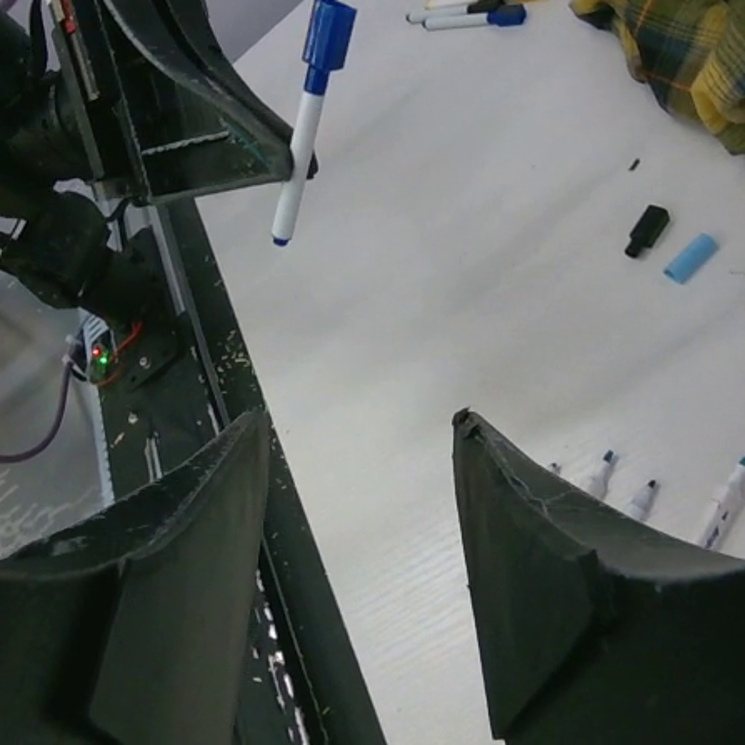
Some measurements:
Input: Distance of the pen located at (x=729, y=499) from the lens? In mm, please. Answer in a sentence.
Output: Along the camera's viewing axis, the pen located at (x=729, y=499) is 312 millimeters out.
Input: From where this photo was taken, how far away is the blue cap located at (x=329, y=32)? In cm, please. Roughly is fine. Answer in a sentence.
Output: From the lens, the blue cap located at (x=329, y=32) is about 24 centimeters away.
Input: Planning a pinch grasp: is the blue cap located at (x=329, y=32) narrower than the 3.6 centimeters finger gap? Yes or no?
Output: yes
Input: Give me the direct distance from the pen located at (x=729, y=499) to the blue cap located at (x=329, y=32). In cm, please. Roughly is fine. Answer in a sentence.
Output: Measured in 3D, the distance from the pen located at (x=729, y=499) to the blue cap located at (x=329, y=32) is 28 centimeters.
